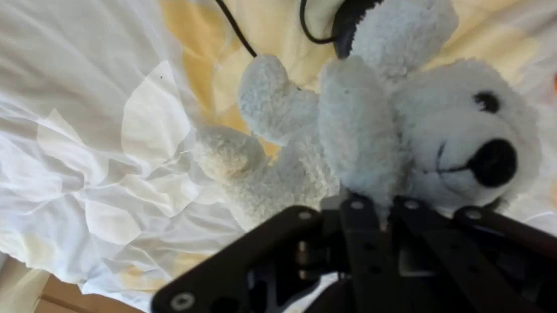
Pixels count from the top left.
How far from the camera would you say the spot at pixel (x=508, y=63) is? (in inches) Reply in plain English.
14.1 inches or so.
Which is closest to the camera between the spot at pixel (x=340, y=149) and the spot at pixel (x=173, y=285)? Reply in plain English.
Should be the spot at pixel (x=173, y=285).
How far apart are the spot at pixel (x=220, y=285) and the spot at pixel (x=173, y=285) in real space, point to point? (in inches) Reply in plain English.
Approximately 0.4 inches.
